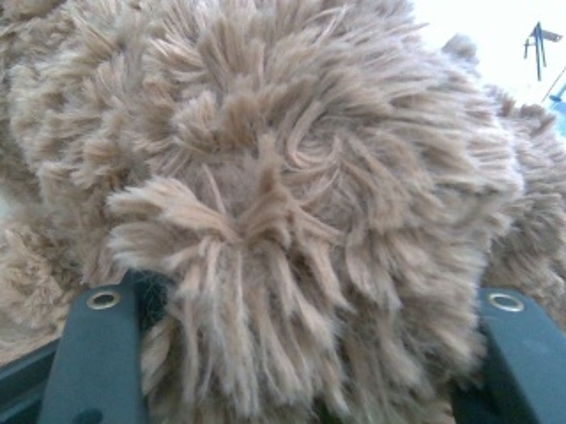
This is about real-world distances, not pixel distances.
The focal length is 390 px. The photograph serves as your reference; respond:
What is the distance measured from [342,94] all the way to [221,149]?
0.03m

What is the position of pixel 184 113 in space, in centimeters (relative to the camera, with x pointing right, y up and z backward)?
(-2.1, 2.1, -8.1)

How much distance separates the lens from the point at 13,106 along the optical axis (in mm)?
114

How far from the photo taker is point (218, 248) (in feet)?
0.24

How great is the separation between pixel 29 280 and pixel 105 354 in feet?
0.20

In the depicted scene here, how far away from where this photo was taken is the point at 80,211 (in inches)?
3.57

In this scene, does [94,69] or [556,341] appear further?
[94,69]

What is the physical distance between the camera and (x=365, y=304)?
70 mm

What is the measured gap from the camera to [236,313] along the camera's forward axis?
6.8 cm

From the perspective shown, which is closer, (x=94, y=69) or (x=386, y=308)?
(x=386, y=308)

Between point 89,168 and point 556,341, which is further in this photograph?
point 89,168

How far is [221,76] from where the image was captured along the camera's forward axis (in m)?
0.08

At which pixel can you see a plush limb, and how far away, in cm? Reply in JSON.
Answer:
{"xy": [271, 177], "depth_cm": 7.4}

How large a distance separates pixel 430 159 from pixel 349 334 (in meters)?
0.04

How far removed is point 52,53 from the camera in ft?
0.35

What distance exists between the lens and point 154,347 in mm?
70

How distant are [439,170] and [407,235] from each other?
1.5cm

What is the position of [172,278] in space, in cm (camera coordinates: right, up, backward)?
(-2.1, -1.3, -7.3)
